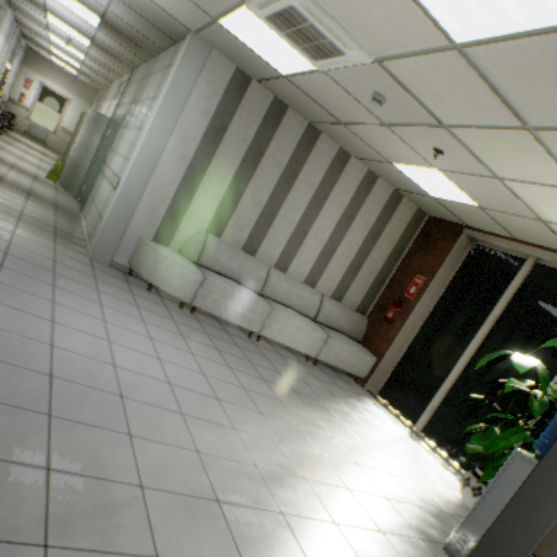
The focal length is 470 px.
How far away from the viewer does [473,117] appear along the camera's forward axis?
14.4ft

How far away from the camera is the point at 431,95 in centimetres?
446

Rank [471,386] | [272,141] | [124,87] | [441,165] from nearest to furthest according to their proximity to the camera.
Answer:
[441,165] < [471,386] < [272,141] < [124,87]

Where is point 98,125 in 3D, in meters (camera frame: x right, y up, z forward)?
(-4.27, 3.50, 11.53)

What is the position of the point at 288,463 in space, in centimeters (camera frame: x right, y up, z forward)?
(8, -154, 368)

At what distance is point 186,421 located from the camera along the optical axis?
345 centimetres

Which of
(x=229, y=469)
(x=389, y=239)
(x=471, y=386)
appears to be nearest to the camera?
(x=229, y=469)

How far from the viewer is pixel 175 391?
3.86 metres

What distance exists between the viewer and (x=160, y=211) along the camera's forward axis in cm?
702

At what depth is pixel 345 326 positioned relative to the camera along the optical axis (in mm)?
8645

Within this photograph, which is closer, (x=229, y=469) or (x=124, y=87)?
(x=229, y=469)

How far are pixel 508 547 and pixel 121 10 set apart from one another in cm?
826

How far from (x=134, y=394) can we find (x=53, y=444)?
1.05 metres

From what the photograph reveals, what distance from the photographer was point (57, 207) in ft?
30.3

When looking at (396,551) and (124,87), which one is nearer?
(396,551)

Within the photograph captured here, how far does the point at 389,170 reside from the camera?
7.59m

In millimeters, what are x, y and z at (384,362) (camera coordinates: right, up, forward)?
(1890, -1546, 8222)

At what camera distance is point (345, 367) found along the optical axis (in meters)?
8.13

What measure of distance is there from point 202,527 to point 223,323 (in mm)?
5002

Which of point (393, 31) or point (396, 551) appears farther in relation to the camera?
point (393, 31)

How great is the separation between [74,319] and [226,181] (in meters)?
3.70

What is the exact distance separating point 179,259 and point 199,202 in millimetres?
1053

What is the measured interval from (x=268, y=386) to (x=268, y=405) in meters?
0.64
